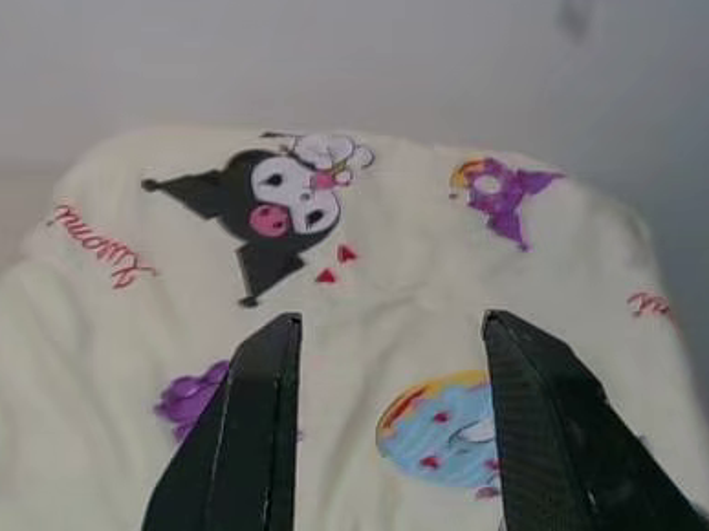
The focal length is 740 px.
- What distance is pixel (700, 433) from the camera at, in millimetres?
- 575 millimetres
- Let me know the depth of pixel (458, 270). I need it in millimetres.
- 746 millimetres
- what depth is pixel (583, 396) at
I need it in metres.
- 0.086 metres
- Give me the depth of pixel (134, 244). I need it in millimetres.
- 735 millimetres
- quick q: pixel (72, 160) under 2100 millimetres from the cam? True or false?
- True
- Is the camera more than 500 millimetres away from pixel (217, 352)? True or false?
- True
